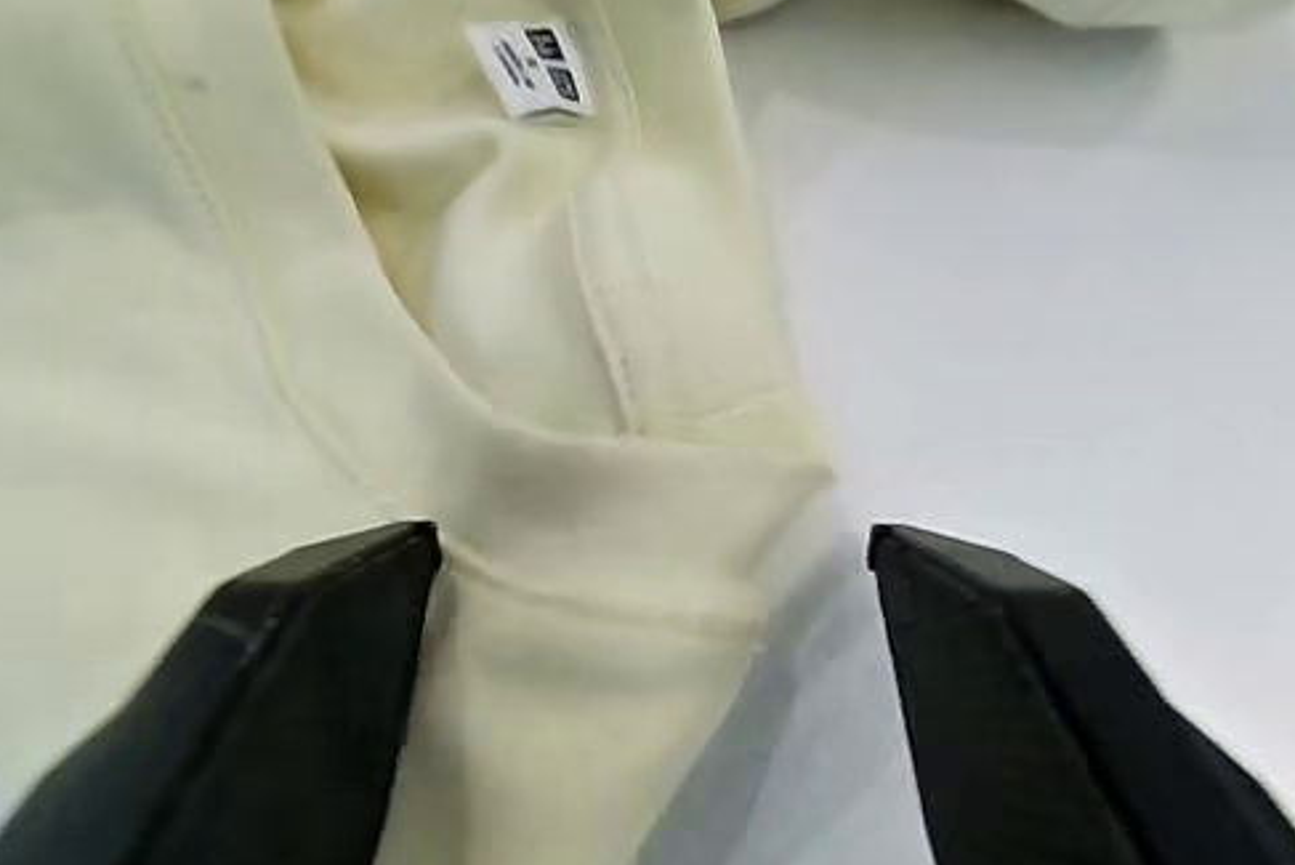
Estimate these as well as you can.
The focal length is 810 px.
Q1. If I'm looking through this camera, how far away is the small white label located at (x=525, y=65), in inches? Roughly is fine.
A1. 5 in

